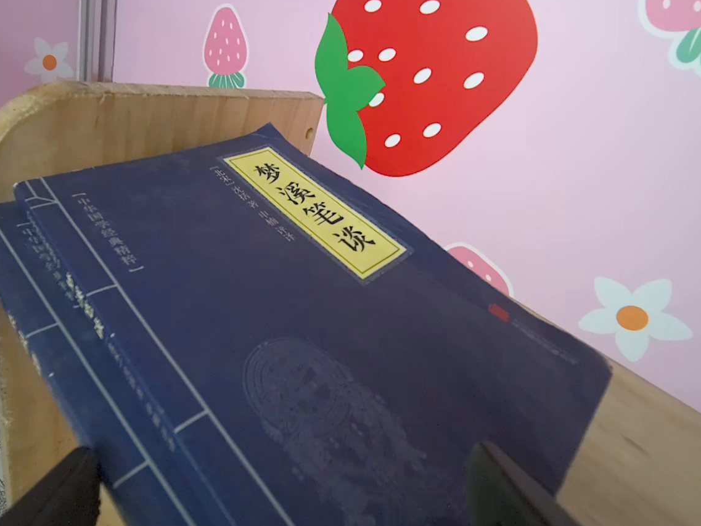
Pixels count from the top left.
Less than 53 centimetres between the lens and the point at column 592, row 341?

Yes.

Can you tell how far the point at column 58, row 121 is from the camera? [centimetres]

Approximately 14.1 centimetres.

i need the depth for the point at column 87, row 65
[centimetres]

Approximately 50.5 centimetres.

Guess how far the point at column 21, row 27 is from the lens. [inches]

Approximately 16.7 inches.

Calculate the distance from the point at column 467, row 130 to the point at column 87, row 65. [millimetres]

Approximately 501 millimetres.

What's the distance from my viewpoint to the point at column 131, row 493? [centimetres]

Approximately 8.7 centimetres.

